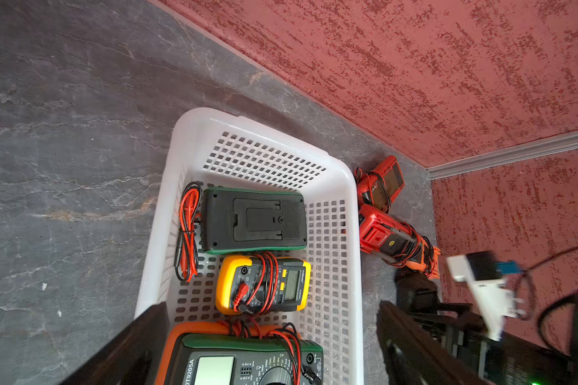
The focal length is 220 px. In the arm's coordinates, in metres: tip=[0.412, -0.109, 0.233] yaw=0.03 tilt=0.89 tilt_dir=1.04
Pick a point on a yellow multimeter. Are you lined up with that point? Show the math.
Yellow multimeter: at (241, 270)
Going straight down, the gripper lands at: (178, 273)
Gap right in the picture ≈ 0.065 m
Gap up in the picture ≈ 0.003 m
Picture right, in the arm's axes = (cos(yaw), sin(yaw)) = (cos(0.03), sin(0.03)) = (1.000, 0.030)
Picture up, in the arm's axes = (-sin(yaw), cos(yaw)) = (-0.030, 1.000)
Move = gap right · picture right + gap up · picture up = 0.065 · (1.000, 0.030) + 0.003 · (-0.030, 1.000) = (0.065, 0.005) m
Target = tip + move = (0.412, -0.109) + (0.065, 0.005) = (0.477, -0.104) m
Length of the move = √(0.065² + 0.005²) = 0.065 m
Lined up (within 0.02 m)? 0.065 ≥ 0.02, so no
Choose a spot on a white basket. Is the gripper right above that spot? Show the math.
White basket: at (226, 151)
Going straight down, the gripper lands at: (178, 273)
Gap right in the picture ≈ 0.034 m
Gap up in the picture ≈ 0.138 m
Picture right, in the arm's axes = (cos(yaw), sin(yaw)) = (cos(0.03), sin(0.03)) = (1.000, 0.030)
Picture up, in the arm's axes = (-sin(yaw), cos(yaw)) = (-0.030, 1.000)
Move = gap right · picture right + gap up · picture up = 0.034 · (1.000, 0.030) + 0.138 · (-0.030, 1.000) = (0.030, 0.139) m
Target = tip + move = (0.412, -0.109) + (0.030, 0.139) = (0.442, 0.030) m
Length of the move = √(0.030² + 0.139²) = 0.142 m
Lined up (within 0.02 m)? 0.142 ≥ 0.02, so no
